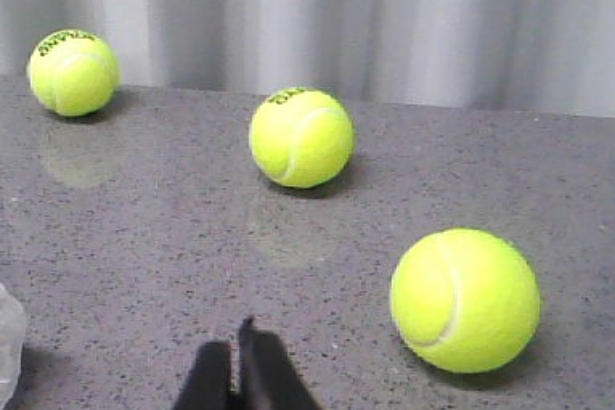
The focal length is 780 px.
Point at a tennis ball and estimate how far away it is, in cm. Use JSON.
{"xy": [464, 287], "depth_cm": 34.5}
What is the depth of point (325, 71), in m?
0.658
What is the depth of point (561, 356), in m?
0.383
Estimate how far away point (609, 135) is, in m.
0.603
